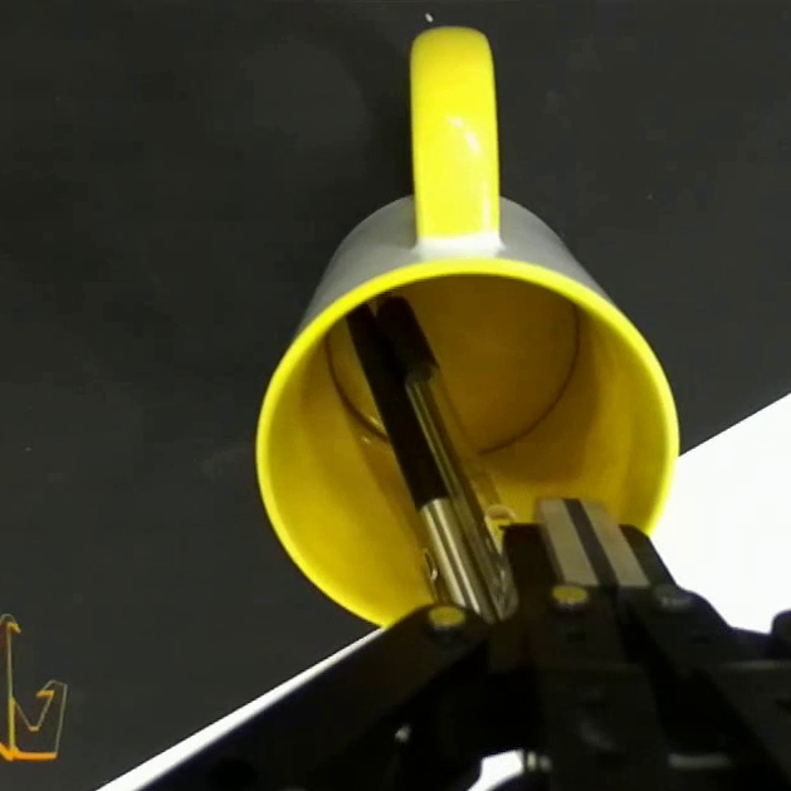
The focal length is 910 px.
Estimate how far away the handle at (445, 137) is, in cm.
16.9
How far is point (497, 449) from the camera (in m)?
0.279
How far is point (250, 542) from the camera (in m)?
0.306
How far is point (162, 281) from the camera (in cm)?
26.9
